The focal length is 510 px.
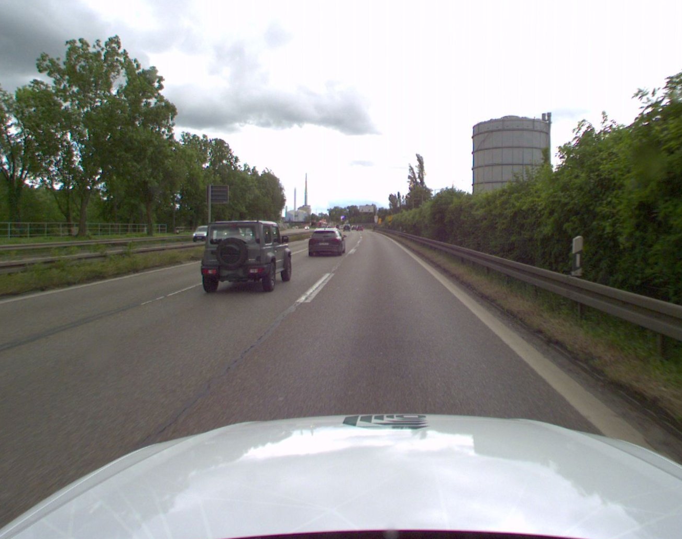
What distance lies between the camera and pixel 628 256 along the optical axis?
652 centimetres

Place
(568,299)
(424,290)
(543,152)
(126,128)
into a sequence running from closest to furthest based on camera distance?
(568,299)
(424,290)
(543,152)
(126,128)

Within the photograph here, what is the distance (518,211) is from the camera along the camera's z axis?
37.6ft

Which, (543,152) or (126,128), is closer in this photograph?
(543,152)

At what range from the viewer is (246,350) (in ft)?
21.4

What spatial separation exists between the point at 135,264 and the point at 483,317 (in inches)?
558

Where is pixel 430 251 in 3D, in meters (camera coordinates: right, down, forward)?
(4.55, -0.92, 25.08)

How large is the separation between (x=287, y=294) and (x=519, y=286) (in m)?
5.19

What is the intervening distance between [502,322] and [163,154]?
41.9 meters

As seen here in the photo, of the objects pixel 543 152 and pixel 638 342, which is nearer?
pixel 638 342

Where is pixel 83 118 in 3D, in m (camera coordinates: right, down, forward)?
(-21.40, -12.65, 43.37)

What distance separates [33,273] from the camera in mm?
13929

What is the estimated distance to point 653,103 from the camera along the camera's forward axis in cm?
533

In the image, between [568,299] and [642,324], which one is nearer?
[642,324]

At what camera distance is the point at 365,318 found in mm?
8632

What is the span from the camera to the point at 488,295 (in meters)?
9.87

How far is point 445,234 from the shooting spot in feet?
84.3

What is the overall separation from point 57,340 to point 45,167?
36.8 m

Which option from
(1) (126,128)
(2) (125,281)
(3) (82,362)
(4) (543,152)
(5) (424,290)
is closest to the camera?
(3) (82,362)

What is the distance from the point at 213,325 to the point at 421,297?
437 cm

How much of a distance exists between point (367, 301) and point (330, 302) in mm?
758

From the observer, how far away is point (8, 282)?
42.1 ft

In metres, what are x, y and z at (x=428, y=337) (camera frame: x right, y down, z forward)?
(1.22, 0.89, 6.96)
